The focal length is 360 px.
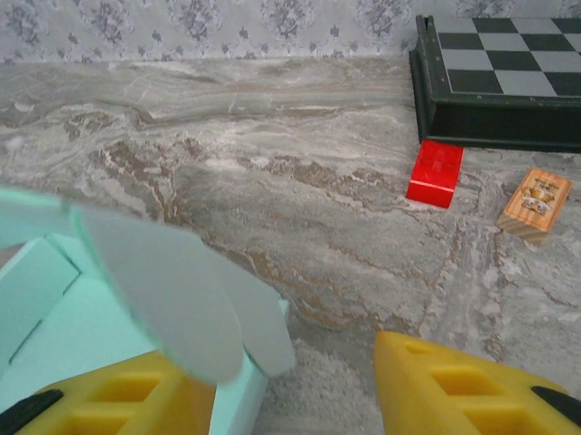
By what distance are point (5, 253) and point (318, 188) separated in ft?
0.771

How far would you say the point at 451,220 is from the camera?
0.254 meters

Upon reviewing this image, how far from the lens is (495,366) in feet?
0.231

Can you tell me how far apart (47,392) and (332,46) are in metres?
0.475

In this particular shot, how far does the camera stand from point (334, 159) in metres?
0.304

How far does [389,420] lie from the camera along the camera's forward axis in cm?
8.2

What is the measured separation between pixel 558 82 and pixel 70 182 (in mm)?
419

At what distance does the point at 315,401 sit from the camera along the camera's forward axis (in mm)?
181

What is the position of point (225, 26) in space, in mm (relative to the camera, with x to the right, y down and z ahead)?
(-84, -242, 445)

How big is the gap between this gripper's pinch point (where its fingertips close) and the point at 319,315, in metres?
0.122

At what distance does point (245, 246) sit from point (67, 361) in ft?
0.403

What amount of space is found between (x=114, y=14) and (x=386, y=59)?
342 millimetres

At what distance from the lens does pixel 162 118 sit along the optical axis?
360 mm

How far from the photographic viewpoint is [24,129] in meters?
0.361

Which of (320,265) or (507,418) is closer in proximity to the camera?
(507,418)

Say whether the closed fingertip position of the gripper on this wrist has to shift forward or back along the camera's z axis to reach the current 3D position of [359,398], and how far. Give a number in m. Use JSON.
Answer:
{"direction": "forward", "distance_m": 0.088}

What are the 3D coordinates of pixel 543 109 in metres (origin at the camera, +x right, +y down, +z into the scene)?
(0.196, -0.085, 0.274)

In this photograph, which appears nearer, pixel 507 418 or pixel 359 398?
pixel 507 418

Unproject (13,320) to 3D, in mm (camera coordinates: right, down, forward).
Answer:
(-157, 58, 198)

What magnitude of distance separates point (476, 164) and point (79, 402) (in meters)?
0.307

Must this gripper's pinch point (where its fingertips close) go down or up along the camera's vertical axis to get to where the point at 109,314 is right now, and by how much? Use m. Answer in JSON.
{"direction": "down", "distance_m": 0.024}

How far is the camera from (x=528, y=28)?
1.187ft

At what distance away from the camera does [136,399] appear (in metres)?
0.073

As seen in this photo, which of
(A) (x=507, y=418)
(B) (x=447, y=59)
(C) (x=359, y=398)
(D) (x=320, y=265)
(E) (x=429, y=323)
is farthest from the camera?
(B) (x=447, y=59)

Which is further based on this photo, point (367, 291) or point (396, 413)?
point (367, 291)

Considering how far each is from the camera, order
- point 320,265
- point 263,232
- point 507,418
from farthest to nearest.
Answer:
point 263,232, point 320,265, point 507,418

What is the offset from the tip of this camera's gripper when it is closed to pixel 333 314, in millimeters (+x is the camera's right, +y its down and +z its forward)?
(24, 23, 118)
